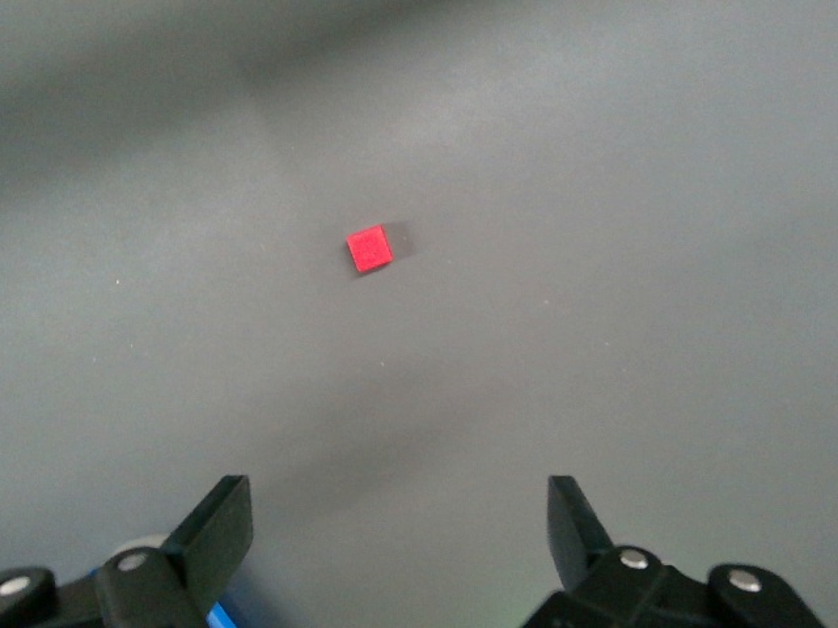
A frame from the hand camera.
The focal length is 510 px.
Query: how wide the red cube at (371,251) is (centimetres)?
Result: ~3.8 cm
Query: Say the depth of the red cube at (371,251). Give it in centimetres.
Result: ~50.8 cm
